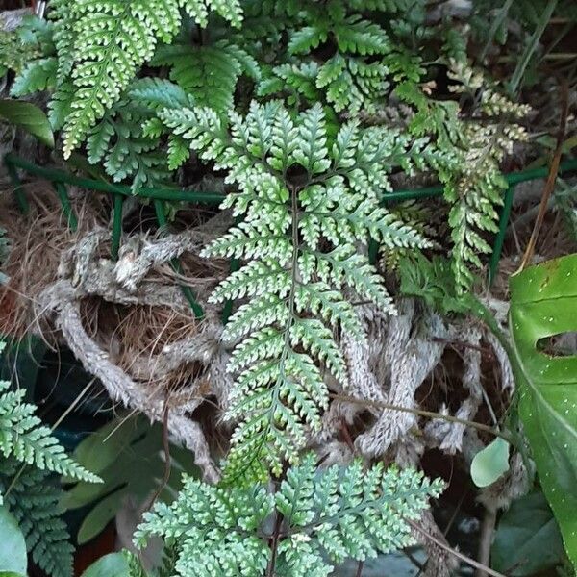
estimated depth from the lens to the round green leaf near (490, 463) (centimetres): 68.6
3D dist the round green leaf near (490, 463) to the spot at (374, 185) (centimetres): 17.7
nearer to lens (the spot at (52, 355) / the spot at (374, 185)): spot at (374, 185)
